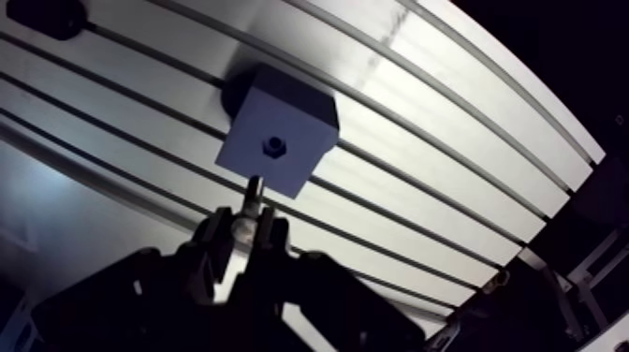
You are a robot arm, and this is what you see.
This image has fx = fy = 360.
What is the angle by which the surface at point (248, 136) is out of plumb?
About 89°
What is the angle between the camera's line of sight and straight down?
About 32°
